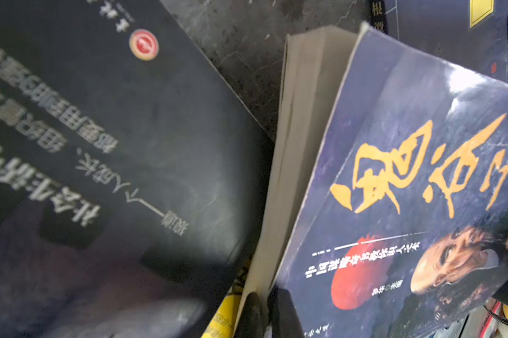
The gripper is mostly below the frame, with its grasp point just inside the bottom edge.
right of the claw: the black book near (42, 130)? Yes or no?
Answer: no
